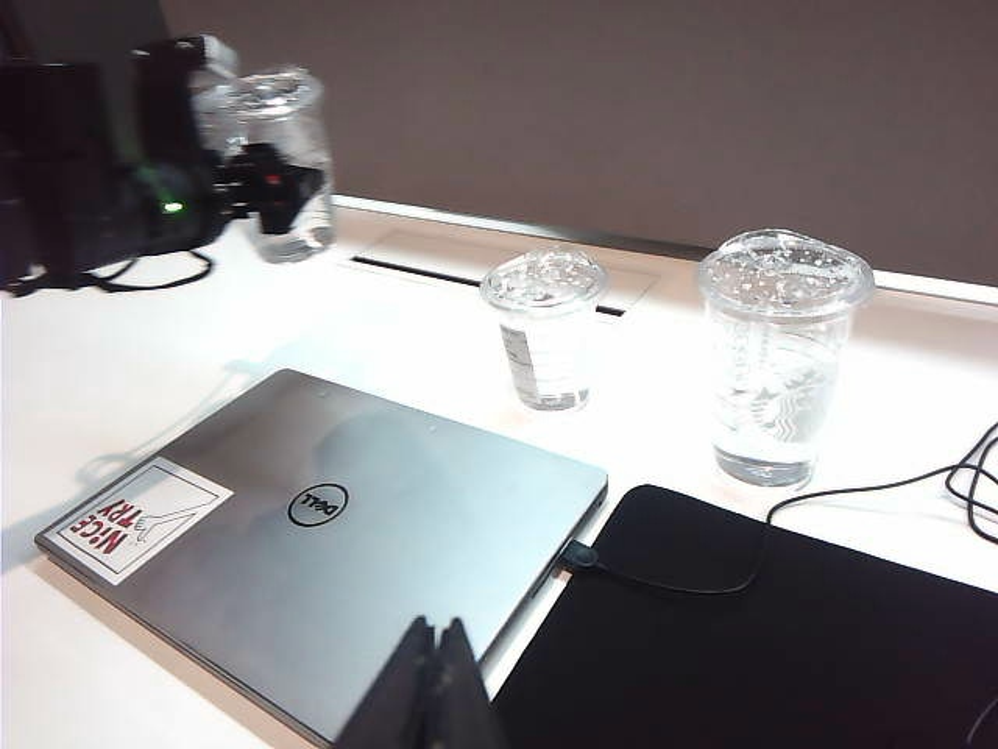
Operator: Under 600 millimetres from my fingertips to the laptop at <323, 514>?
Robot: Yes
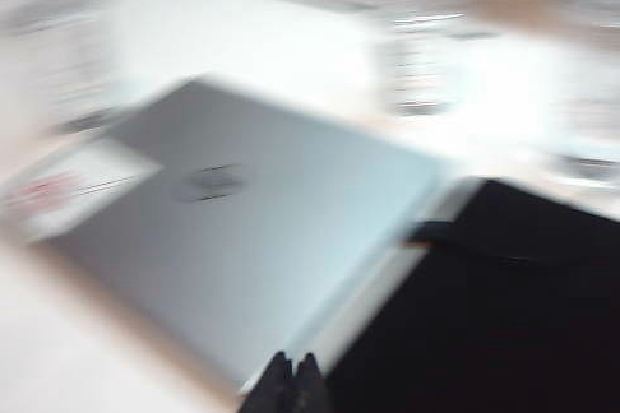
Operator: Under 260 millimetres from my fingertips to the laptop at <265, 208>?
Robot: No
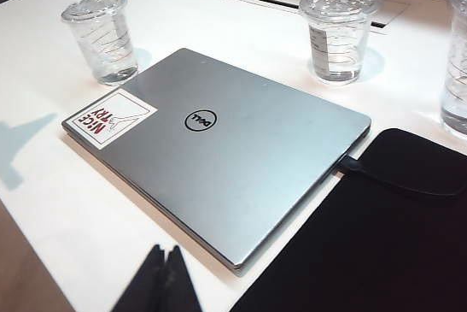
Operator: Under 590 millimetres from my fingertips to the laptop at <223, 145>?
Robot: Yes
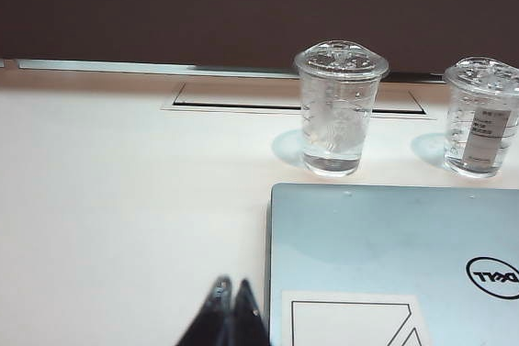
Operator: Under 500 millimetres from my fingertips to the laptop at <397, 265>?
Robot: Yes
